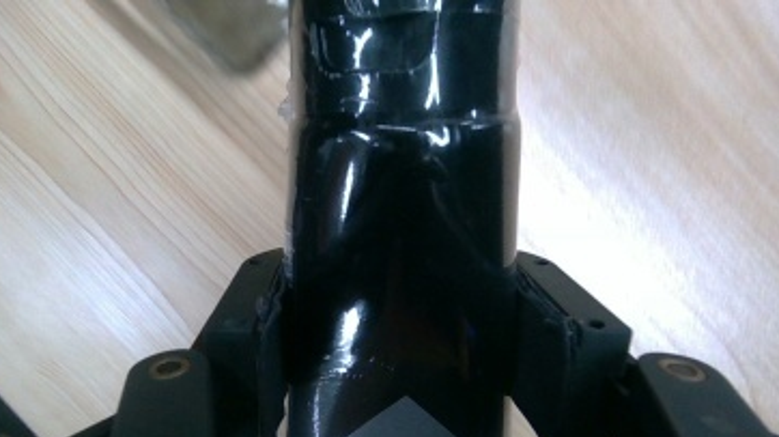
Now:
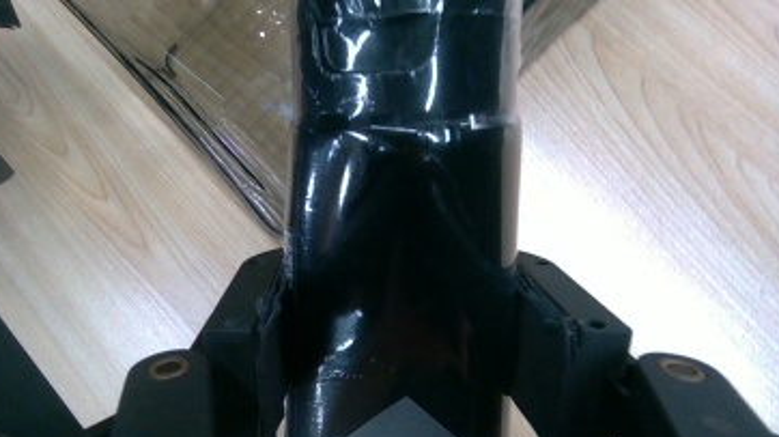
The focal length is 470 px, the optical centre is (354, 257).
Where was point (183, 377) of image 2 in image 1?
on the gripper
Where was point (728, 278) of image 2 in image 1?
[710, 104]
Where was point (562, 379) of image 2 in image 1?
on the gripper
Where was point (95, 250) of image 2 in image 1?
out of view
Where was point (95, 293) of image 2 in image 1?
out of view
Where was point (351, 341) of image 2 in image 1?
moved
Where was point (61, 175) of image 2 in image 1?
out of view
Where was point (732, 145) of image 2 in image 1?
out of view
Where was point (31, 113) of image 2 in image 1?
out of view
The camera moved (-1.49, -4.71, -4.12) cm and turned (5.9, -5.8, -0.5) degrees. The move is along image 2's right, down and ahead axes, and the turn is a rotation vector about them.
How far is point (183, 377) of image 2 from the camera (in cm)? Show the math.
Same point in image 1: it moves with the camera, so can't triangulate
Depth by eye ≈ 6.4 cm
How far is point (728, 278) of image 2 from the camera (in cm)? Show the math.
Same point in image 1: (710, 104)
Lens distortion: small
With the camera's turn undone = (710, 104) rotated by (-5.9, 5.8, 0.5) degrees = (780, 149)
Shift in y = 149 - 278 = -129 px
Pixels from centre = 149 - 257 = -108 px
Depth = (focal length * move down - pixels from centre * move ahead) / shift = (470 * (-4.71) - (-108) * (-4.12)) / (-129) = (-2213.7 - 444.96) / (-129) = -2658.66 / (-129) = 20.6 cm
